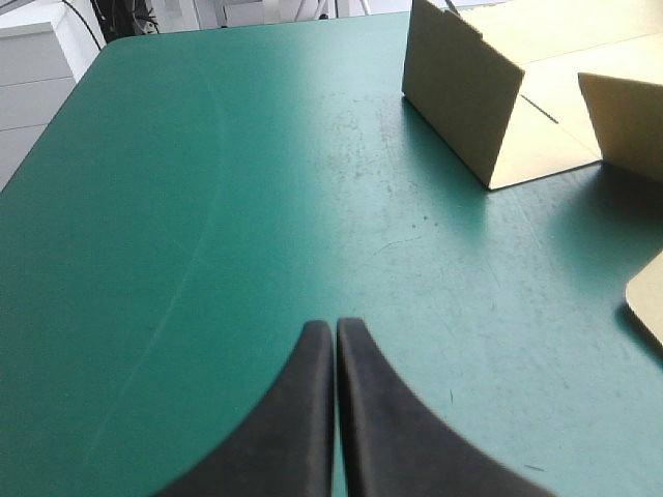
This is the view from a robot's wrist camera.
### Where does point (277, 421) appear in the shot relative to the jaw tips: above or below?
below

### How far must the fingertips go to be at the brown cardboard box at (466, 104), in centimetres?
34 cm

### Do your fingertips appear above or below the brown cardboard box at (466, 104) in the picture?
below

